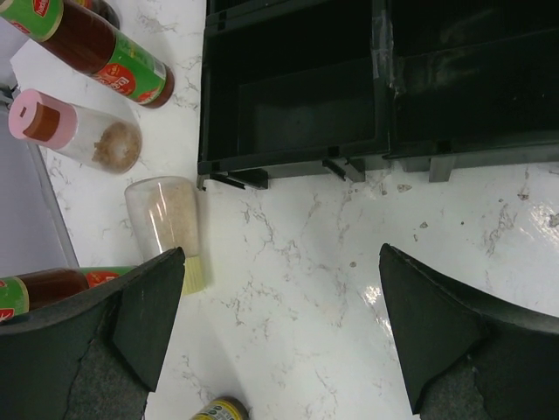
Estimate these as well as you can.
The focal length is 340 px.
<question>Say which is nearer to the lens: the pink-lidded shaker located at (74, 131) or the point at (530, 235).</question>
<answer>The point at (530, 235).</answer>
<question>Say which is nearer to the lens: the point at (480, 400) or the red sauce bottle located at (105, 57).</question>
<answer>The point at (480, 400).</answer>
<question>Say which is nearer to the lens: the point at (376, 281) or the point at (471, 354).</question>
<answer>The point at (471, 354).</answer>
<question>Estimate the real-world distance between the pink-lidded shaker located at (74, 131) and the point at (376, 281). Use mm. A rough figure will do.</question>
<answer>306 mm.</answer>
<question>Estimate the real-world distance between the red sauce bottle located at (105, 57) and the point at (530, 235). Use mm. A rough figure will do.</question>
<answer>373 mm.</answer>
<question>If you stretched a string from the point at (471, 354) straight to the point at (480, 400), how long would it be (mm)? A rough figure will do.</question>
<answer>9 mm.</answer>
